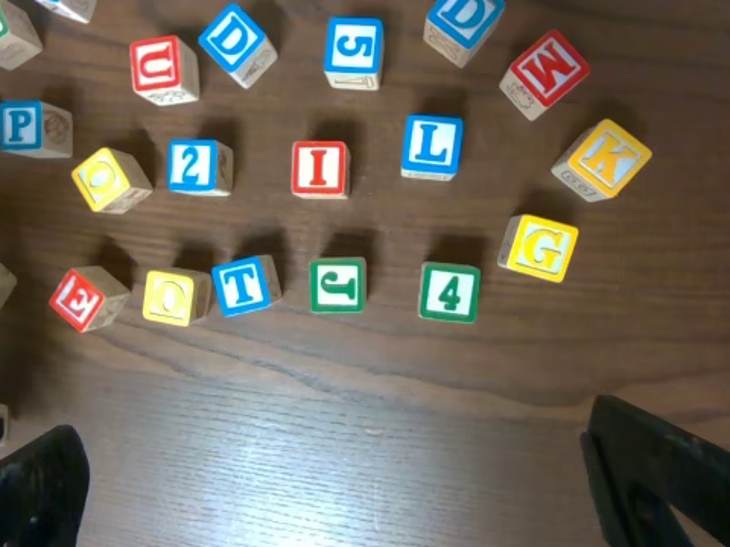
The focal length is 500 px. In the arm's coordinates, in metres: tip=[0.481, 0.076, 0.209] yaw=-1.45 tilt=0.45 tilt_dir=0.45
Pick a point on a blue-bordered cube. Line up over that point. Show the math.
Blue-bordered cube: at (356, 32)
Spot straight below the gripper: (373, 325)
Error right in the image: about -0.007 m
Error up in the image: about 0.164 m
Image right, in the arm's axes = (cos(yaw), sin(yaw)) = (cos(-1.45), sin(-1.45)) = (0.121, -0.993)
Image up, in the arm's axes = (-sin(yaw), cos(yaw)) = (0.993, 0.121)
Move = error right * image right + error up * image up = -0.007 * (0.121, -0.993) + 0.164 * (0.993, 0.121) = (0.162, 0.027) m
New position = tip + move = (0.481, 0.076) + (0.162, 0.027) = (0.643, 0.103) m
Length of the move = sqrt(0.162^2 + 0.027^2) = 0.164 m
Lined up before moving (within 0.02 m)? 0.164 >= 0.02, so no
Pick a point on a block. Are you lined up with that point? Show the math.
Block: at (606, 157)
Spot straight below the gripper: (373, 325)
Error right in the image: about 0.121 m
Error up in the image: about 0.093 m
Image right, in the arm's axes = (cos(yaw), sin(yaw)) = (cos(-1.45), sin(-1.45)) = (0.121, -0.993)
Image up, in the arm's axes = (-sin(yaw), cos(yaw)) = (0.993, 0.121)
Move = error right * image right + error up * image up = 0.121 * (0.121, -0.993) + 0.093 * (0.993, 0.121) = (0.107, -0.109) m
New position = tip + move = (0.481, 0.076) + (0.107, -0.109) = (0.588, -0.033) m
Length of the move = sqrt(0.107^2 + (-0.109)^2) = 0.153 m
Lined up (within 0.02 m)? 0.153 >= 0.02, so no
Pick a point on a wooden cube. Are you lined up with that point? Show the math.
Wooden cube: at (92, 295)
Spot straight below the gripper: (373, 325)
Error right in the image: about -0.170 m
Error up in the image: about 0.019 m
Image right, in the arm's axes = (cos(yaw), sin(yaw)) = (cos(-1.45), sin(-1.45)) = (0.121, -0.993)
Image up, in the arm's axes = (-sin(yaw), cos(yaw)) = (0.993, 0.121)
Move = error right * image right + error up * image up = -0.170 * (0.121, -0.993) + 0.019 * (0.993, 0.121) = (-0.002, 0.171) m
New position = tip + move = (0.481, 0.076) + (-0.002, 0.171) = (0.479, 0.247) m
Length of the move = sqrt((-0.002)^2 + 0.171^2) = 0.171 m
Lined up (within 0.02 m)? 0.171 >= 0.02, so no
